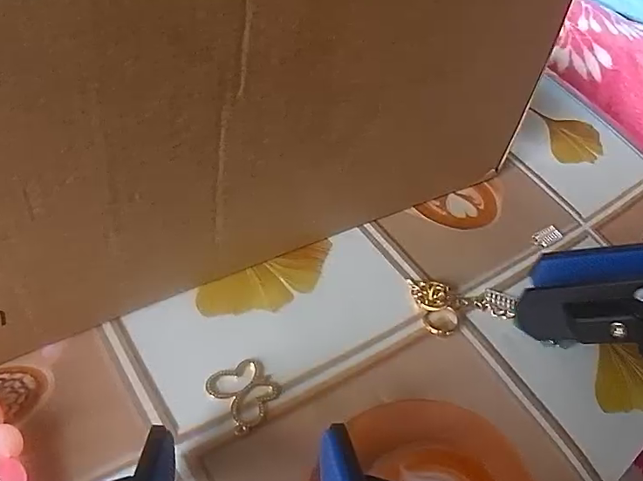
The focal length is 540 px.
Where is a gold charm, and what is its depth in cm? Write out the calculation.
Position in the image: (247, 386)
Opposite edges: (228, 368), (264, 419)
Size in pixels = sqrt((264 - 228)**2 + (419 - 368)**2) = 62 px
Actual size ~ 1.8 cm
Distance = focal length * actual size / size in pixels = 540 * 1.8 / 62 = 15.7 cm
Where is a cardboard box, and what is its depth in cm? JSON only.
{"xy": [34, 131], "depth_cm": 9.6}
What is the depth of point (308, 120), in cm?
13.4
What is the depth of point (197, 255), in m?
0.155
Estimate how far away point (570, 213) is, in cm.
20.6
